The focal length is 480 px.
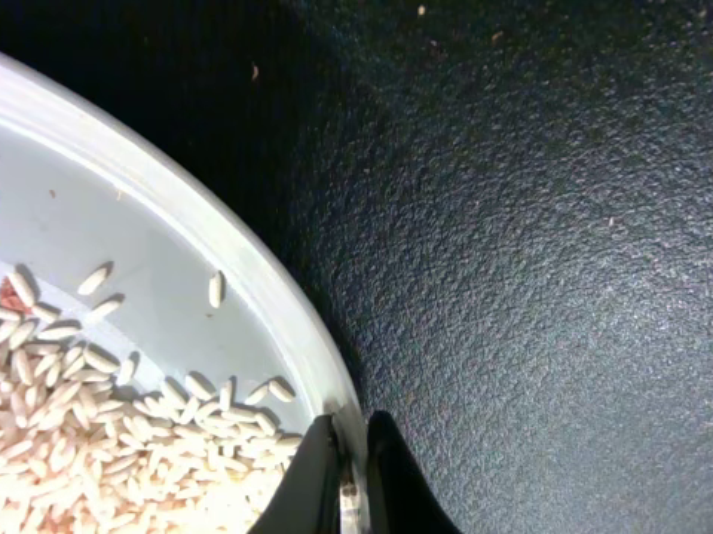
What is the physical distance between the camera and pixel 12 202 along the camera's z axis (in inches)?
3.35

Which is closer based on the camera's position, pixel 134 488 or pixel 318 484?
pixel 318 484

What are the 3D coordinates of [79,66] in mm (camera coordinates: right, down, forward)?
(-45, -32, 77)

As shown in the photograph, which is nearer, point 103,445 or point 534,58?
point 534,58

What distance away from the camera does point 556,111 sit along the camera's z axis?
83 mm

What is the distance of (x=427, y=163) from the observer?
0.085 metres

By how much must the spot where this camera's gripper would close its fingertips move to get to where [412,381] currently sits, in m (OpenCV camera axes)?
(0.012, -0.010, 0.007)

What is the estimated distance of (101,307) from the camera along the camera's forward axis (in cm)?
9.2

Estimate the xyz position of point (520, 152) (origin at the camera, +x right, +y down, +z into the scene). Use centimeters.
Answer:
(2.9, -2.0, 8.5)

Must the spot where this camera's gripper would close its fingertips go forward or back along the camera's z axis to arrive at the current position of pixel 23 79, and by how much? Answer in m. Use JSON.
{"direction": "back", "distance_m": 0.018}

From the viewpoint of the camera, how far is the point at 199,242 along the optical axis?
8.9 cm

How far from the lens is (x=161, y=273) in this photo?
91 millimetres

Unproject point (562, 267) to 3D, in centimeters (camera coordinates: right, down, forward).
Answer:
(4.0, 0.0, 9.4)

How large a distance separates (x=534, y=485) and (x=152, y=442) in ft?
0.288

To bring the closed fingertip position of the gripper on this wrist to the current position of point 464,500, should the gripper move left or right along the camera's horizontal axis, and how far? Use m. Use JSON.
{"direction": "right", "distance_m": 0.026}

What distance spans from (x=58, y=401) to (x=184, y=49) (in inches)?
2.84

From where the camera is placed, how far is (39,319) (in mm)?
92

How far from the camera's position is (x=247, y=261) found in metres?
0.089

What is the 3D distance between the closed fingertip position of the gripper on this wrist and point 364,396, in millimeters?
10

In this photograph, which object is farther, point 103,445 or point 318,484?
point 103,445

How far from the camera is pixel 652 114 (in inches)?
3.31

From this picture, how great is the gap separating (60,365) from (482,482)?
0.313 feet

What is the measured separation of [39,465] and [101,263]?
4.6cm

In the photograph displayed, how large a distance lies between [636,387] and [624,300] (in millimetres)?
23
